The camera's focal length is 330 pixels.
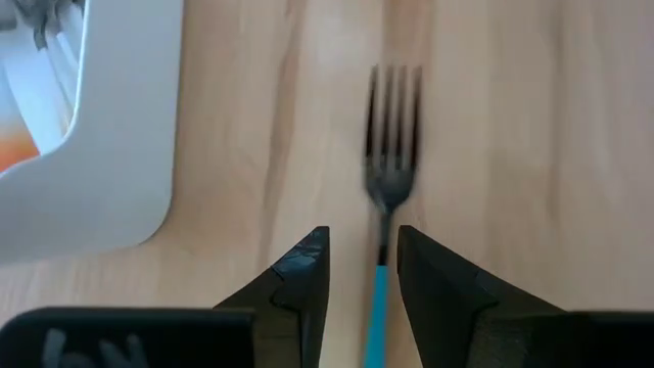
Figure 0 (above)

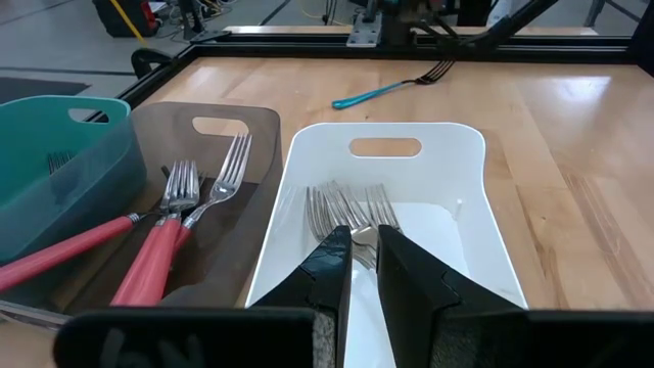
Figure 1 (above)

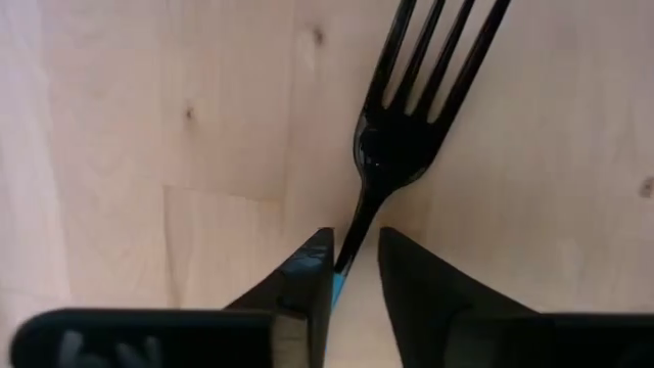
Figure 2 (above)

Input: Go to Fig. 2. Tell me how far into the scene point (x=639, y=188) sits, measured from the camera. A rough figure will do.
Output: 8 centimetres
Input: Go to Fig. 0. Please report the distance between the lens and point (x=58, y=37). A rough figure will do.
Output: 18 centimetres
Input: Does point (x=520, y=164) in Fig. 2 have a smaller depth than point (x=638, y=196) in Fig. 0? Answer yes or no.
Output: yes
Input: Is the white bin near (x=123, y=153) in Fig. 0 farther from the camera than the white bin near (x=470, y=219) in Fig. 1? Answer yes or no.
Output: no
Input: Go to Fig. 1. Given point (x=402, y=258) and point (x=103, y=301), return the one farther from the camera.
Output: point (x=103, y=301)
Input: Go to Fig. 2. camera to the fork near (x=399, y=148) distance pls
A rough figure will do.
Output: 9 centimetres
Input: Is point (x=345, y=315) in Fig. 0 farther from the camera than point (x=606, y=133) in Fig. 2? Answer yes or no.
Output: yes
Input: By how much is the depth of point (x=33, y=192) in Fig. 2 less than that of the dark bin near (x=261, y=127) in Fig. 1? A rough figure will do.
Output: 16 centimetres
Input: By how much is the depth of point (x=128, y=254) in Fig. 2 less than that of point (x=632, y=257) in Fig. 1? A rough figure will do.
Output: 13 centimetres
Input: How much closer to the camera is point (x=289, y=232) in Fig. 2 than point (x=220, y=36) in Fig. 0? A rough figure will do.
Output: 7 centimetres
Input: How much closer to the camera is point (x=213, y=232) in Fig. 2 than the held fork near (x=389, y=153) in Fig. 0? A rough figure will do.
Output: 3 centimetres
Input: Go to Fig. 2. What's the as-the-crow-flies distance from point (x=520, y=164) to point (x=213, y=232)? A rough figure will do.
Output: 10 centimetres
